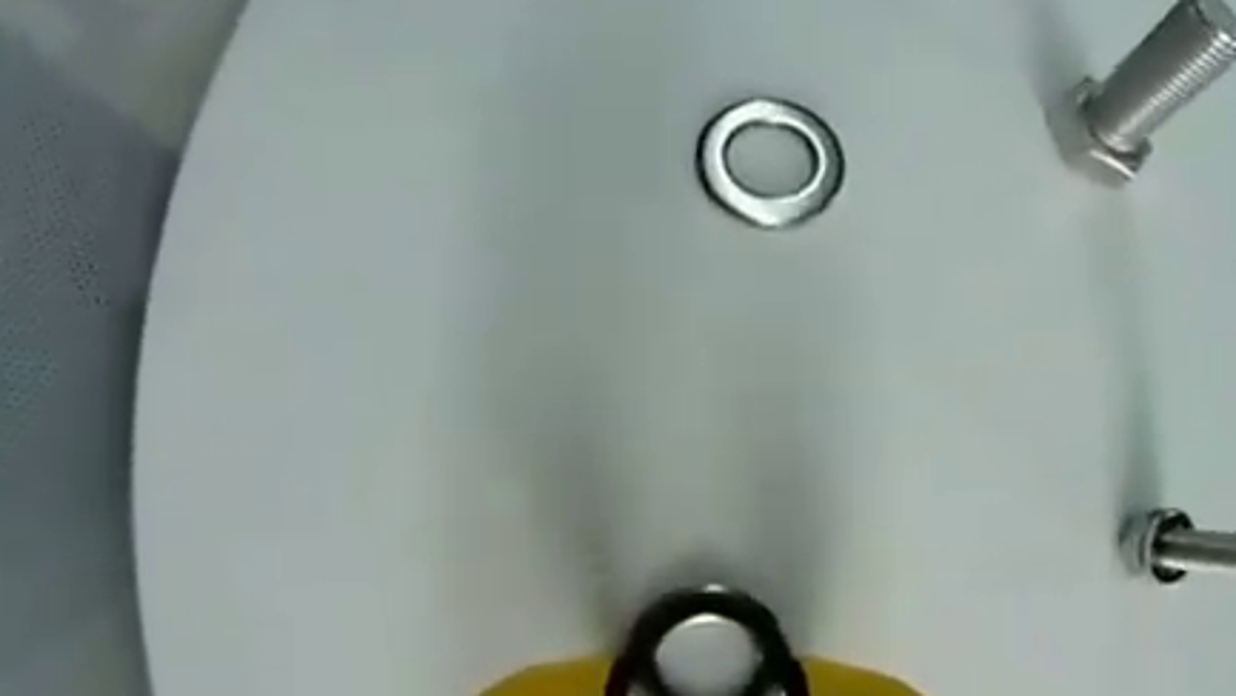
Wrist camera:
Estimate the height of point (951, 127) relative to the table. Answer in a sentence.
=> It's 0.0 inches up.
